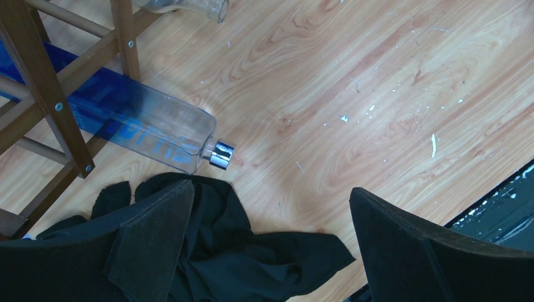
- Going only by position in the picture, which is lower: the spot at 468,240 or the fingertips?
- the spot at 468,240
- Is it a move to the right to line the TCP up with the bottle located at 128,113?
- no
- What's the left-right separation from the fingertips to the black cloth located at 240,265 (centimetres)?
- left: 4.0 cm
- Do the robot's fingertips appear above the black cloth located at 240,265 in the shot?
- yes
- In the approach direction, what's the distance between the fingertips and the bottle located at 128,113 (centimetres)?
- about 13.7 cm
